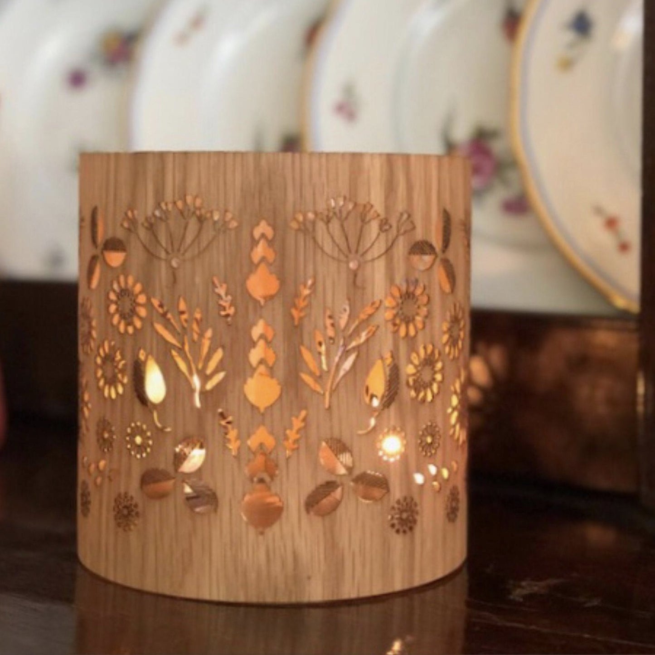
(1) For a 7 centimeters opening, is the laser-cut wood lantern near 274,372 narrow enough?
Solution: no
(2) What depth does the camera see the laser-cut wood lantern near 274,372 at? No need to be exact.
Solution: 19 inches
